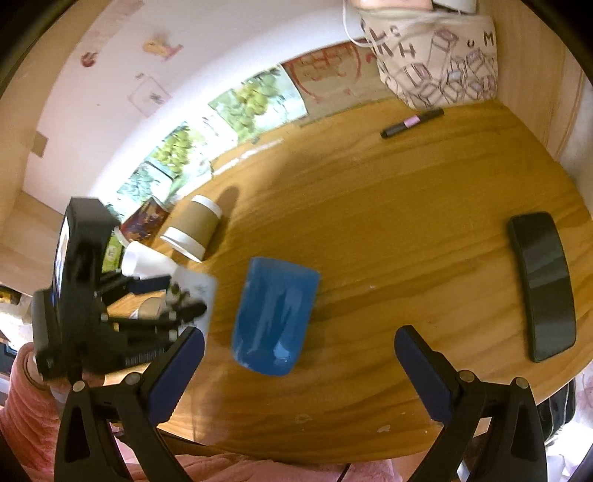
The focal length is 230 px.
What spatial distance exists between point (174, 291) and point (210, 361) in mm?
114

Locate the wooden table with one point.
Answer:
[389, 222]

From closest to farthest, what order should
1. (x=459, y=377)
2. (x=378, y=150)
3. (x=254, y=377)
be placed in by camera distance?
(x=459, y=377)
(x=254, y=377)
(x=378, y=150)

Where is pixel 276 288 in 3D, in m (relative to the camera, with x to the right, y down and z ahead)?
(-0.020, 0.023, 0.194)

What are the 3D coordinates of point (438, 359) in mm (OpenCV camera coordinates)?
(55, 39, 73)

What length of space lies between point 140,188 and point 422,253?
64.3 cm

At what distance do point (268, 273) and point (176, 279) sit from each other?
0.105m

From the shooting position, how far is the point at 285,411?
205mm

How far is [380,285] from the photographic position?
0.213 metres

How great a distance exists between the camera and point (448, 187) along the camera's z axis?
0.692ft

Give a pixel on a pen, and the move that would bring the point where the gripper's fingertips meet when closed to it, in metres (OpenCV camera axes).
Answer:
[411,123], offset (0.152, -0.226, 0.116)

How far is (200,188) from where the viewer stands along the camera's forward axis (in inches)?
16.03

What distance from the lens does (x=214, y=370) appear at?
0.257 meters

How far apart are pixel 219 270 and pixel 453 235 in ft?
0.971

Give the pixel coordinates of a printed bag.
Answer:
(437, 63)

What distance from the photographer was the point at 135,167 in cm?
41.5

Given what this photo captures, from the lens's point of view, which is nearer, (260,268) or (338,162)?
(260,268)

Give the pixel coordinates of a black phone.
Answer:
(543, 282)

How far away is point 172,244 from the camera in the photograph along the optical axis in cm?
29.4

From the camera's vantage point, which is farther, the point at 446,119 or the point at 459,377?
the point at 446,119

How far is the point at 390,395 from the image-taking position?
0.173m
